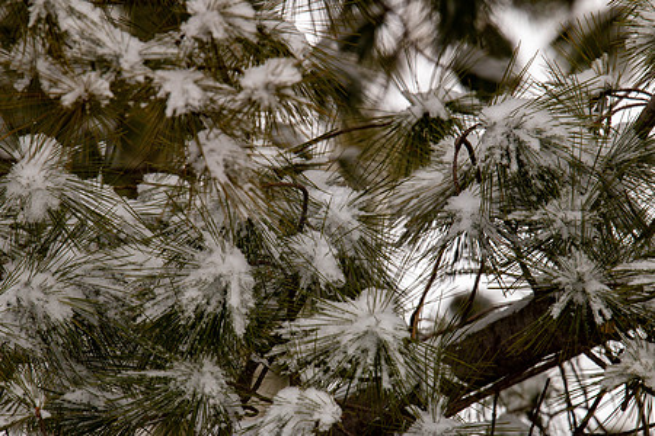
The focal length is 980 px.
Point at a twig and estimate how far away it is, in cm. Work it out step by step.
Pixel: (499, 385)
Edges: (444, 413), (559, 358)
Apparent span = √((559 − 444)² + (413 − 358)²) = 127 px
Real span ≈ 13.6 cm
Depth = focal length × real span ÷ apparent span = 980 × 13.6 ÷ 127 = 104.9 cm
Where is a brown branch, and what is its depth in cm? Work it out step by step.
Pixel: (517, 349)
Edges: (454, 374), (591, 319)
Apparent span = √((591 − 454)² + (374 − 319)²) = 148 px
Real span ≈ 16.5 cm
Depth = focal length × real span ÷ apparent span = 980 × 16.5 ÷ 148 = 109.3 cm
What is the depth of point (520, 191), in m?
1.004
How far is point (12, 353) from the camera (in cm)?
99.6
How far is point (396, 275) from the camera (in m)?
1.079
